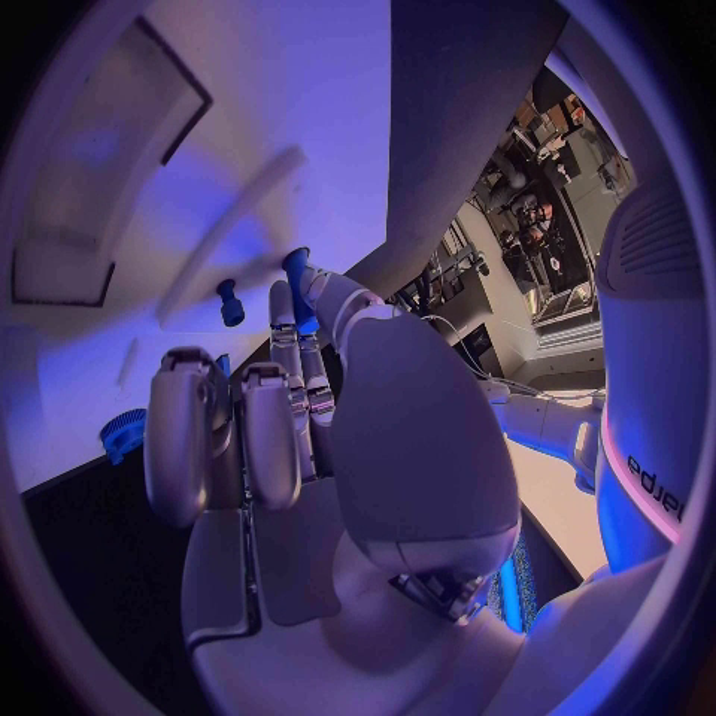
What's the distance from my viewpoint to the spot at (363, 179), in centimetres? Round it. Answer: 11
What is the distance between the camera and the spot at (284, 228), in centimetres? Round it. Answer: 10
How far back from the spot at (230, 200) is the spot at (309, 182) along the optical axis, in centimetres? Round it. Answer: 2
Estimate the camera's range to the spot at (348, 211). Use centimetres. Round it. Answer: 13
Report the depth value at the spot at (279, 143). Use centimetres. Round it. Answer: 6
